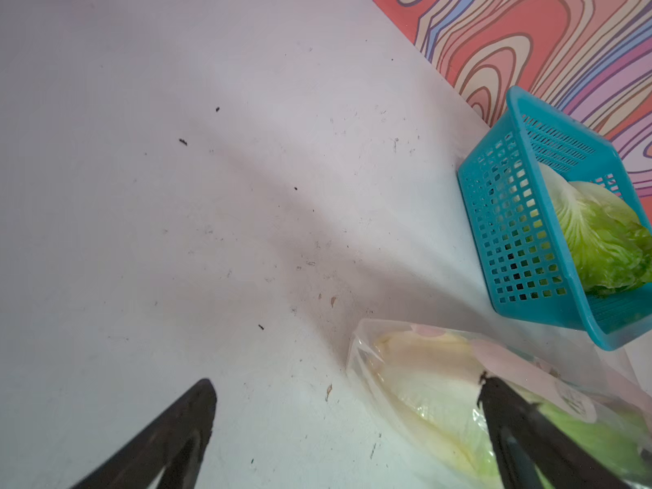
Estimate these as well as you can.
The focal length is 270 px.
Forward distance along the tool axis, fingertips to the blue basket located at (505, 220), in inches?
approximately 8.8 inches
How big is the sideways gap from the hand to the blue basket, and which way, in inches?
7.0 inches right
